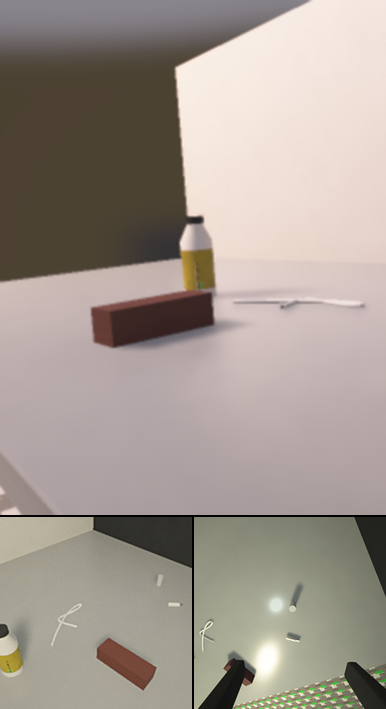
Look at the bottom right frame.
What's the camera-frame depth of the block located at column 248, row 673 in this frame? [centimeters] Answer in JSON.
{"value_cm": 47.5}
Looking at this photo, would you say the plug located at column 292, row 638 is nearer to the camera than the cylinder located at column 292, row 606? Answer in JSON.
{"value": false}
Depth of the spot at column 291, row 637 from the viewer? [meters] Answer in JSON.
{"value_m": 0.383}
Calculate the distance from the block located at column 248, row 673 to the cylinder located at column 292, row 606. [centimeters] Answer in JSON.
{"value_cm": 40.2}
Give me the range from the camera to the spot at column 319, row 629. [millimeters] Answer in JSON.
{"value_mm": 369}
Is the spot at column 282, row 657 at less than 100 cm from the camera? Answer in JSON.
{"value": true}
